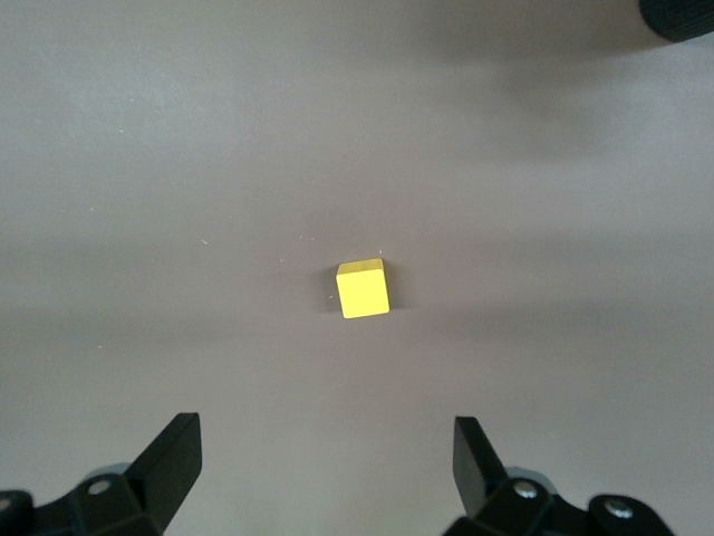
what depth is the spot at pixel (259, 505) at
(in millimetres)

Around 591 mm.

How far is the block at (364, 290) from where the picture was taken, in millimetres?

About 449 mm.

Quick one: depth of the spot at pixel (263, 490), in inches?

23.0 in, roughly.

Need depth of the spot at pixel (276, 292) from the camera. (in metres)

0.507 m or so.

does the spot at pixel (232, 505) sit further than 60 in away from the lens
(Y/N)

N.

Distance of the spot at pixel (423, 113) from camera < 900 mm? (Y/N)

Y.

